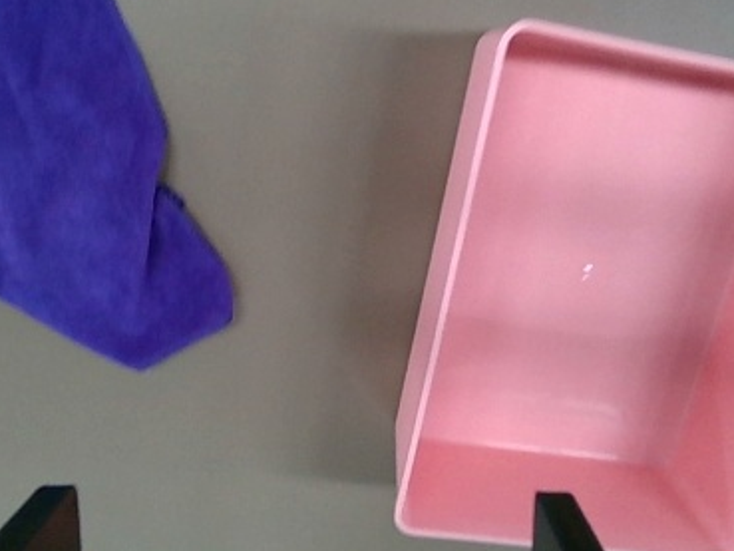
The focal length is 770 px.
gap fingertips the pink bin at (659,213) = 430 mm
